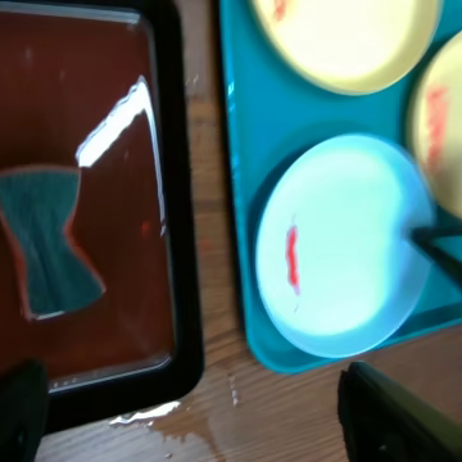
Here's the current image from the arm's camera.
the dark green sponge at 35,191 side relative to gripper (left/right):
left
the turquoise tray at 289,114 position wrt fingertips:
right: 3 inches, up: 0 inches, forward: 11 inches
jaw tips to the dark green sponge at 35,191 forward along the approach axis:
6 inches
